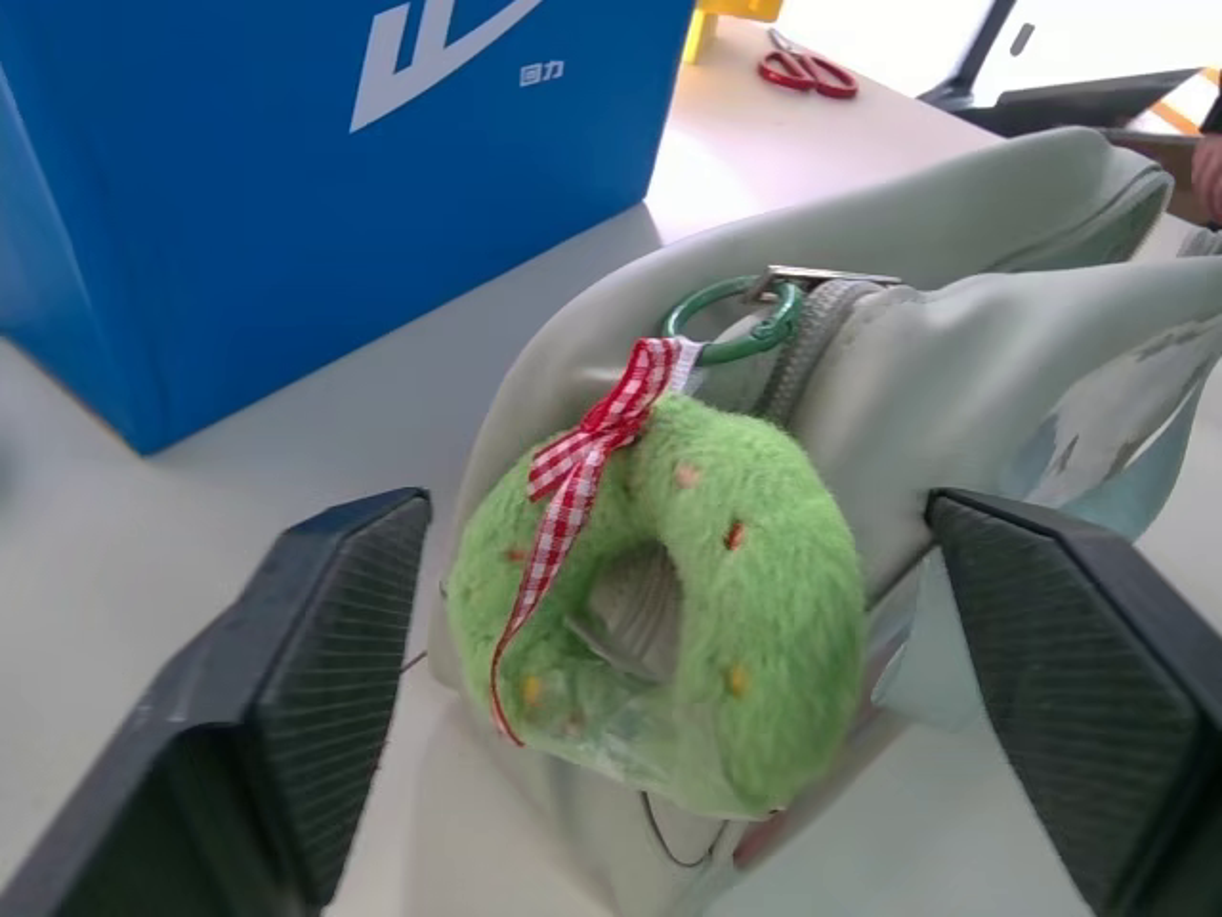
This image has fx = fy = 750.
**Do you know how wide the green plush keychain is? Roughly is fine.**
About 6 cm across.

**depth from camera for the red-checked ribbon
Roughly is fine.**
Somewhere near 11 cm.

